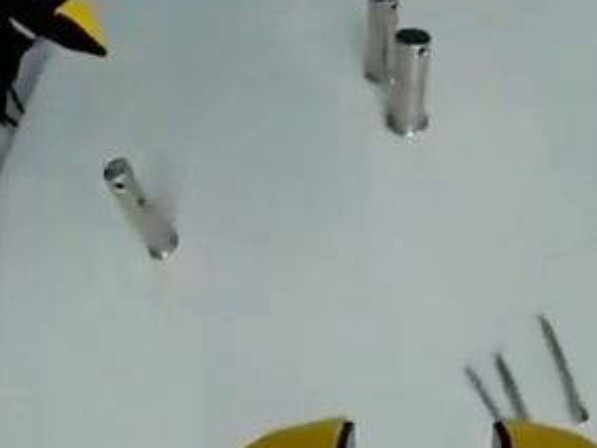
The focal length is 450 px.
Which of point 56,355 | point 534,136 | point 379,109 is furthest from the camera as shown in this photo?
point 379,109

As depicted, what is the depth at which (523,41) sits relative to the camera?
31.7 cm

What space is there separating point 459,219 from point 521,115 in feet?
0.33

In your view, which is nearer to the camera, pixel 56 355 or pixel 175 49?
pixel 56 355

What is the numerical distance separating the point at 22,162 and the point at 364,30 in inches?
11.70

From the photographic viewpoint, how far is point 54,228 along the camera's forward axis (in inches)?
10.42

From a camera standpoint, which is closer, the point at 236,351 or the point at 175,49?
the point at 236,351

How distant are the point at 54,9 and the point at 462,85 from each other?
279 mm

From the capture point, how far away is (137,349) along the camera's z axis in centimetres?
20.8

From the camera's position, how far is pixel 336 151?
10.42 inches

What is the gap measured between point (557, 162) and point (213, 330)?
8.50 inches

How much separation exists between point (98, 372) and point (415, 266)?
0.17 metres

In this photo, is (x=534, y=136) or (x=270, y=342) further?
(x=534, y=136)

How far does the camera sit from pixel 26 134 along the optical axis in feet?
1.10

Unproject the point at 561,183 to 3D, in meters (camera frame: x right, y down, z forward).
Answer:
(0.150, -0.024, 0.228)

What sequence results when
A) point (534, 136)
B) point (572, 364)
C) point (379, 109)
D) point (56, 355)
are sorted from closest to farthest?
point (572, 364), point (56, 355), point (534, 136), point (379, 109)

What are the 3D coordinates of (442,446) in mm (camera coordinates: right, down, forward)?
(55, 92, 161)

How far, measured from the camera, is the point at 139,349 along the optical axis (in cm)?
20.8

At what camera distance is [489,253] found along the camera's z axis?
0.21 metres

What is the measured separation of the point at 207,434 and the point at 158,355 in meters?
0.05

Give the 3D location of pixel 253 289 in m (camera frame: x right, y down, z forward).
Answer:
(-0.022, 0.032, 0.218)

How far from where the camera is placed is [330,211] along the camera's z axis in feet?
0.78

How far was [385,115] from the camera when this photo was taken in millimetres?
278
